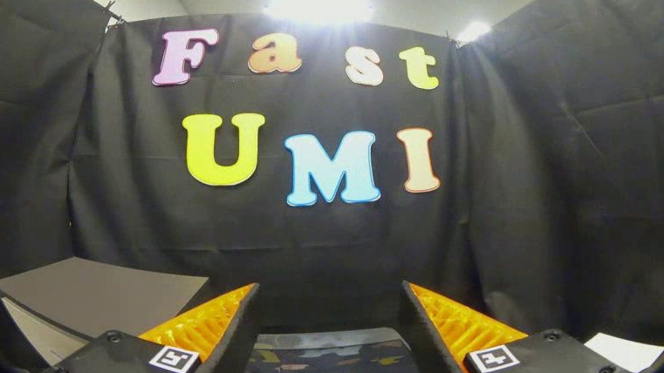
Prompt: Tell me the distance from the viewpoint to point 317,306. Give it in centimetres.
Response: Approx. 105.2 centimetres

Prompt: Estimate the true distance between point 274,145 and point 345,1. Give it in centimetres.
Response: Approx. 182.6 centimetres

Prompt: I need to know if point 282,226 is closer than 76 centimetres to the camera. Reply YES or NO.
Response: NO

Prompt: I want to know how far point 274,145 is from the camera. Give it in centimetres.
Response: Approx. 108.2 centimetres

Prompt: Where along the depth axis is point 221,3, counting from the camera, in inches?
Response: Approx. 69.8 inches

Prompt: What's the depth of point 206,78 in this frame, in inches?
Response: Approx. 41.1 inches

